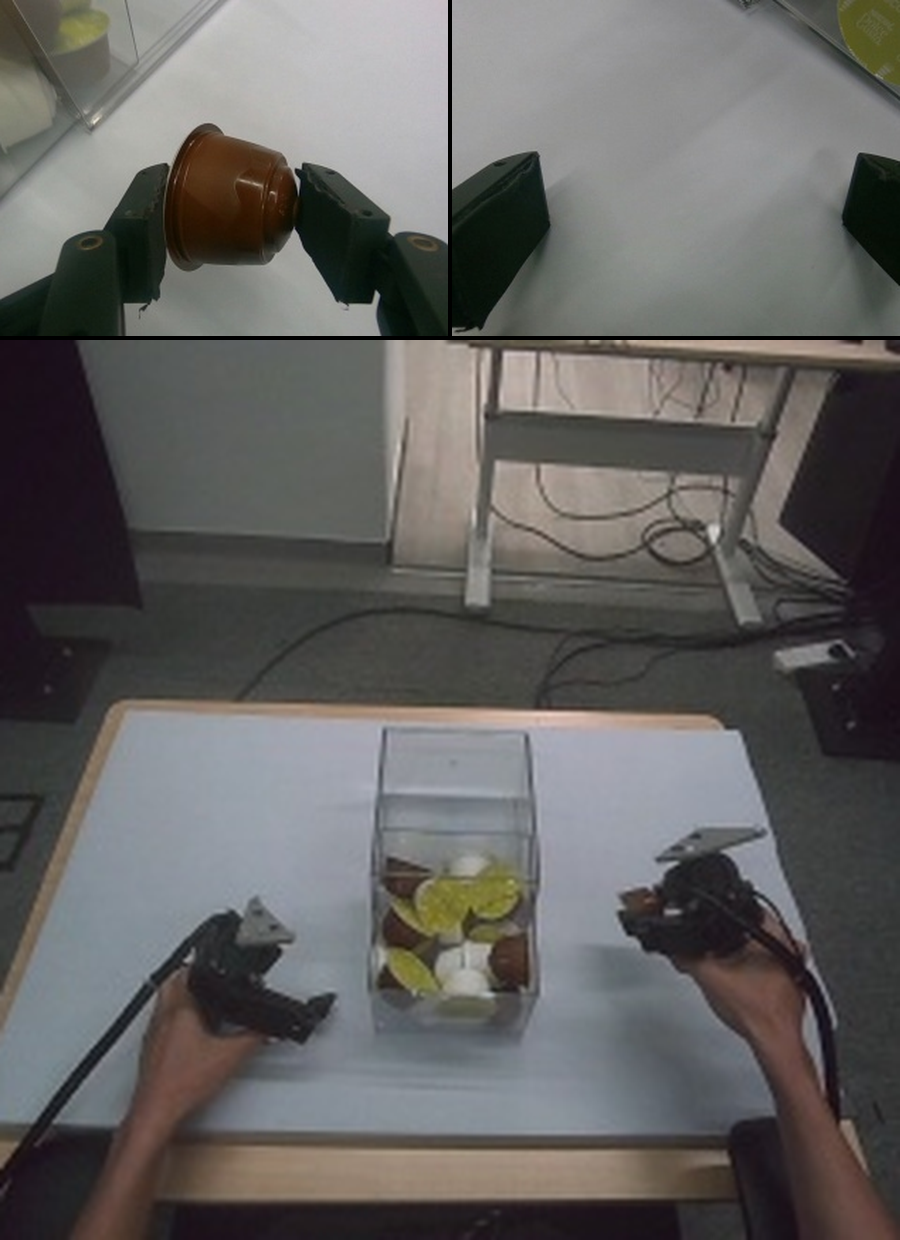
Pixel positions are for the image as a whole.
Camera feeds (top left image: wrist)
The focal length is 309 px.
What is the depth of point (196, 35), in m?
0.232
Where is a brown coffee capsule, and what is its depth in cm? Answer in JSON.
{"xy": [230, 206], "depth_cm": 8.7}
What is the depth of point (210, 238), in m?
0.089
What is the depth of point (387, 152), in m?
0.203
